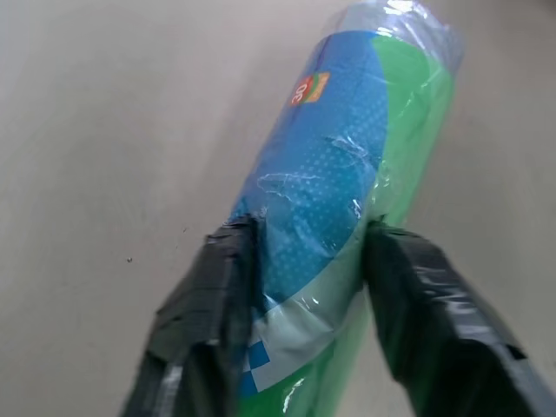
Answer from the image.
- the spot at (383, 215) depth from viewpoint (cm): 9.5
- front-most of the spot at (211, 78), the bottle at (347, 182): bottle at (347, 182)
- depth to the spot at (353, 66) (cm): 10.1
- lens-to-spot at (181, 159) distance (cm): 14.7
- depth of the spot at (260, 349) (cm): 7.9
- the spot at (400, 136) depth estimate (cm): 9.6
